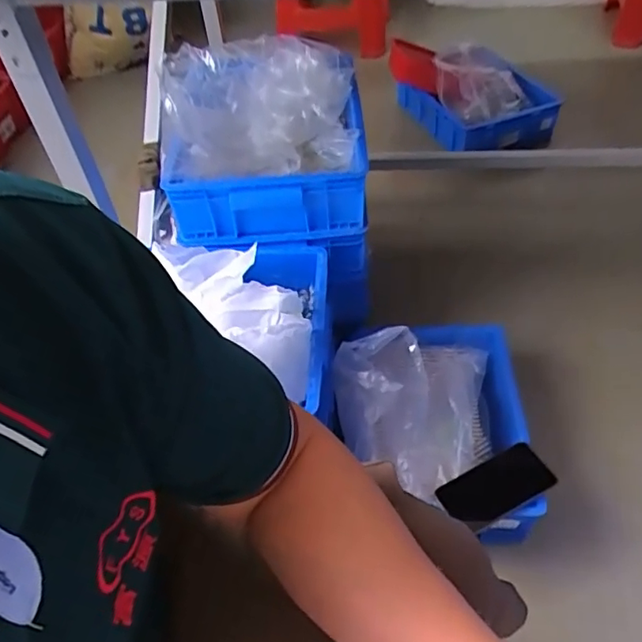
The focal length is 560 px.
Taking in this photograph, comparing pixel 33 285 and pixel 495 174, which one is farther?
pixel 495 174

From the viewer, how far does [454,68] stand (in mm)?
1402

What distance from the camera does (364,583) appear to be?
0.324m

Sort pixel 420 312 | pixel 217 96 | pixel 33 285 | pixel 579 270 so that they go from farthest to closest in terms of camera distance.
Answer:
pixel 420 312
pixel 579 270
pixel 217 96
pixel 33 285

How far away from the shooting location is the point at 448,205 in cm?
128.9

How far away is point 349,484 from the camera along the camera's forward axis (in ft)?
1.217

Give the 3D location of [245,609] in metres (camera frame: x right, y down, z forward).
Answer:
(-0.060, 0.230, 0.445)

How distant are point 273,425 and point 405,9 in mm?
2069

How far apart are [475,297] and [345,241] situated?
615 millimetres

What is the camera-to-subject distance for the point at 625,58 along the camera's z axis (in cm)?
181.3

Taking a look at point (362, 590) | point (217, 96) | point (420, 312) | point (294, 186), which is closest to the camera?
point (362, 590)

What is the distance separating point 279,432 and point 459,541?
171 millimetres

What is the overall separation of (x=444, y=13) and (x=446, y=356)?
1.760m

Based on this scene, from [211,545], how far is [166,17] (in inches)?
35.36

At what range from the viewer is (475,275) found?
52.51 inches

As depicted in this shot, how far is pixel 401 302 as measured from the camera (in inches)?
57.09

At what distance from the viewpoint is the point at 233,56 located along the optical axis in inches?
36.82

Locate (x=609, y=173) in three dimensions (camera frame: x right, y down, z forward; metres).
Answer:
(0.759, -0.387, 1.460)

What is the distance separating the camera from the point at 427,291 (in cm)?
140.1

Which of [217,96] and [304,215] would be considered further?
[217,96]

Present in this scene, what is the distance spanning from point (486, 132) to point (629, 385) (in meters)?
0.796

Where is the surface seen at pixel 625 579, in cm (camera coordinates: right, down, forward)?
(45.1, 38.2, 82.2)

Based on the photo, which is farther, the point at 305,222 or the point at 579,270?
the point at 579,270
